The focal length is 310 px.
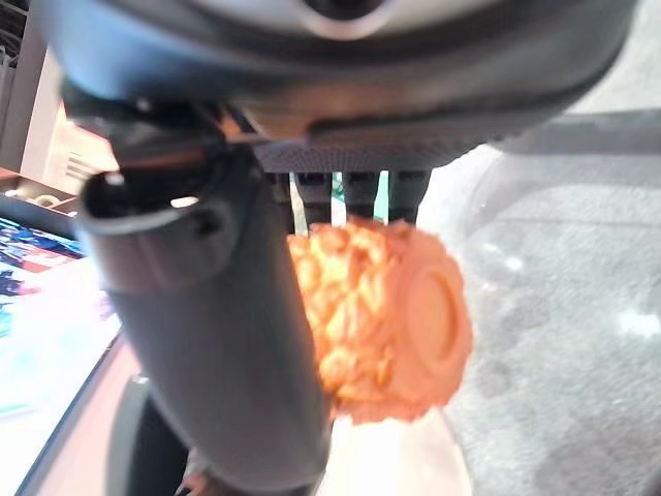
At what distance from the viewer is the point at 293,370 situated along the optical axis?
6.3 centimetres

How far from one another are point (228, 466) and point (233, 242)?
2.06 inches

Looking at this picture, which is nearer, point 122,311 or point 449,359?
point 122,311

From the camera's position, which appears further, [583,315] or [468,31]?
[583,315]

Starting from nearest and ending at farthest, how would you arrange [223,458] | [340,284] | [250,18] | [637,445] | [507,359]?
[250,18]
[223,458]
[340,284]
[637,445]
[507,359]

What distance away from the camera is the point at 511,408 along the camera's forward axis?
1.664 feet

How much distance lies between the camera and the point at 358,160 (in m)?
0.07

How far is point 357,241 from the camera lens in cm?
10.4

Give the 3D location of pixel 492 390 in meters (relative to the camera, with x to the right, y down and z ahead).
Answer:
(0.283, 0.231, 0.550)

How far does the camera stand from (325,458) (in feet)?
0.28

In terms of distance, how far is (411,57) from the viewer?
4.4cm

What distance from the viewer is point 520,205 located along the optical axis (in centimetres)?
64.2

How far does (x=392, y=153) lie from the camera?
0.07 metres

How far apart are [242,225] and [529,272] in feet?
2.11

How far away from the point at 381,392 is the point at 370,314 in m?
0.02

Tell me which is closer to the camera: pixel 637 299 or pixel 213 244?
pixel 213 244

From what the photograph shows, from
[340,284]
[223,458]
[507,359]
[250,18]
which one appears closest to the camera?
[250,18]

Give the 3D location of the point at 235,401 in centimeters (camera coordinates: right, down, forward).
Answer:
(-1.8, 2.7, 5.9)

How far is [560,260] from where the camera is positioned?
531 millimetres

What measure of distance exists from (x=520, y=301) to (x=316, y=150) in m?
0.62

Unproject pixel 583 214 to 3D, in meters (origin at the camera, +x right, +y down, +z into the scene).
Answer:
(0.422, -0.074, 0.523)

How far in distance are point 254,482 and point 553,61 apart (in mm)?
100

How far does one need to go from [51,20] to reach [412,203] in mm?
101
